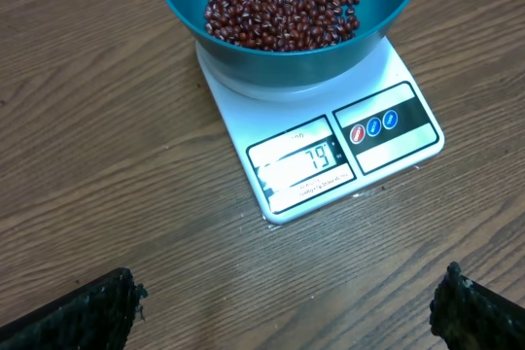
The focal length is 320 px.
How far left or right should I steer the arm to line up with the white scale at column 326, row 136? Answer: 26mm right
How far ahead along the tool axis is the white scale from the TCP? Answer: approximately 159mm
